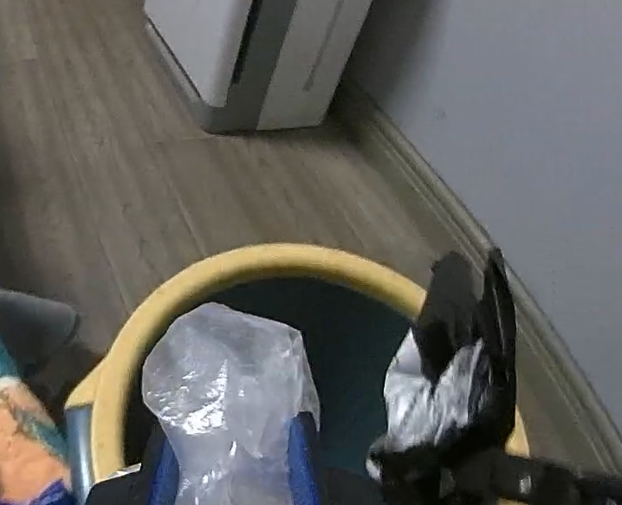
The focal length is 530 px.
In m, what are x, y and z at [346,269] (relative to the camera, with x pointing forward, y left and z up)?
(0.350, -0.023, -0.011)

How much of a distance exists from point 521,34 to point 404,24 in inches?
8.73

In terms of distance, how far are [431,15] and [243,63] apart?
0.298 meters

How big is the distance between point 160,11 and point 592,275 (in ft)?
2.717

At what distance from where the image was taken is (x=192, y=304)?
0.980 feet

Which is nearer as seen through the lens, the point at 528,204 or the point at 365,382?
the point at 365,382

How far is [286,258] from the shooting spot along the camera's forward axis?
13.26 inches

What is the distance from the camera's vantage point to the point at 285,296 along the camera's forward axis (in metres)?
0.351

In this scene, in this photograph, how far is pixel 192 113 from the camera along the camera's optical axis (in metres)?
0.852

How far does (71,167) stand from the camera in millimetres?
687

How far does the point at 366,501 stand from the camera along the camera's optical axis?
0.283 feet

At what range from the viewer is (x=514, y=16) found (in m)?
0.637

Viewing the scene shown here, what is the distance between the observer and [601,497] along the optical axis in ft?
0.358

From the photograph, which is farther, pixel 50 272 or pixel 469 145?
pixel 469 145

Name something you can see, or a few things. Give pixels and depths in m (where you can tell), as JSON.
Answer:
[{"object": "crumpled clear plastic bag", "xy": [226, 425]}, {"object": "round bin", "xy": [239, 261], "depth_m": 0.322}, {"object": "black bag", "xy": [456, 356]}]

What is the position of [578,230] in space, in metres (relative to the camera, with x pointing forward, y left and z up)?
(0.633, -0.349, 0.035)

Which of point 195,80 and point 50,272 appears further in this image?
point 195,80

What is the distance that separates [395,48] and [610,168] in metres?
0.411
